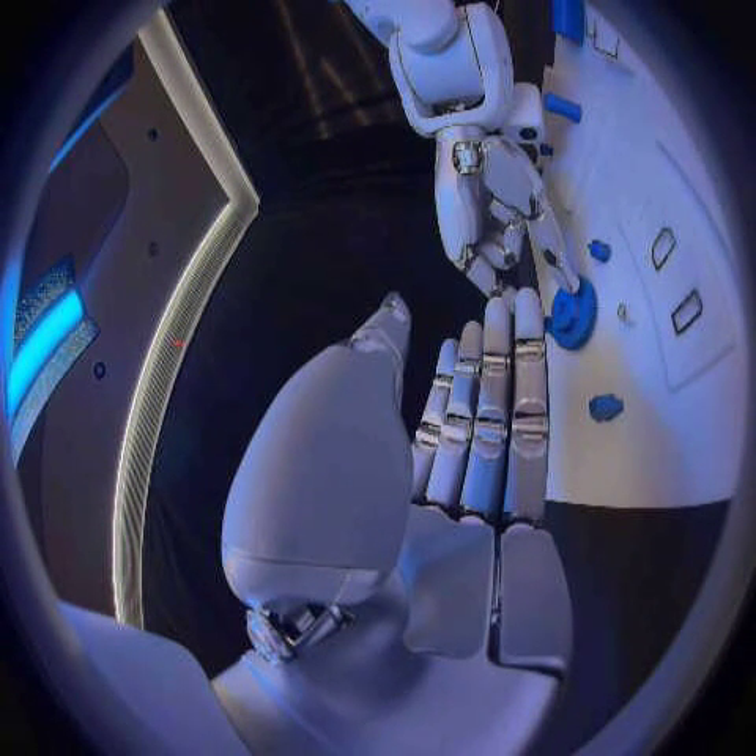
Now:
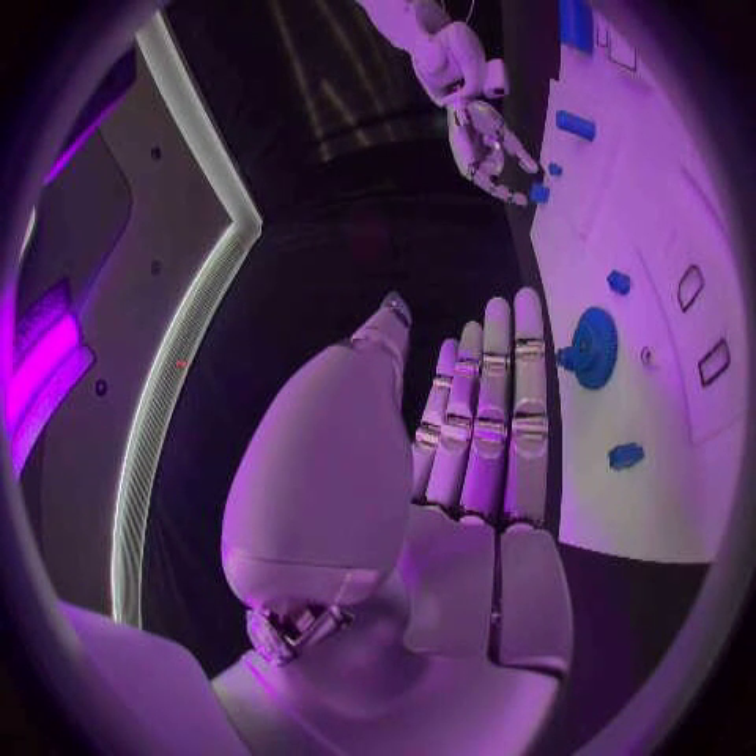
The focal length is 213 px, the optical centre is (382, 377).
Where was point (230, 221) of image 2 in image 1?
[228, 200]
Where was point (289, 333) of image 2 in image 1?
[286, 310]
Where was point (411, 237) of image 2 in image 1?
[409, 216]
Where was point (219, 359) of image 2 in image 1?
[217, 338]
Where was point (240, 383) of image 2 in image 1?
[238, 360]
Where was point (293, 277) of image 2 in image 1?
[291, 256]
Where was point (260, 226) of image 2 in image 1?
[257, 204]
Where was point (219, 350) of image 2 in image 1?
[217, 329]
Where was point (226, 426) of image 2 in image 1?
[224, 403]
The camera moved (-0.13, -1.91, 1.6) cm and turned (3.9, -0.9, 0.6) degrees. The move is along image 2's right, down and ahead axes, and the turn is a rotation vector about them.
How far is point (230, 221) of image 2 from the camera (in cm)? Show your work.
Match in image 1: (228, 200)
Lens distortion: too large to triangulate
Depth ≈ 100.6 cm
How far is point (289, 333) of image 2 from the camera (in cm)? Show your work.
Match in image 1: (286, 310)
Lens distortion: too large to triangulate
Depth ≈ 86.1 cm
